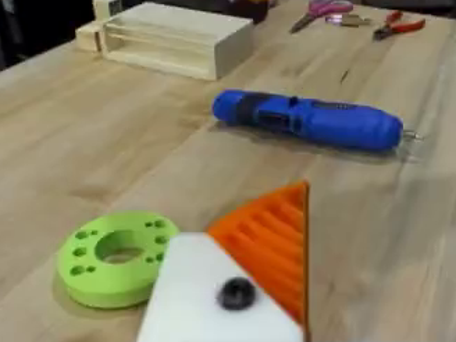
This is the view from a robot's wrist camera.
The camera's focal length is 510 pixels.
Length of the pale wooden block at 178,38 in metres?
0.208 metres.

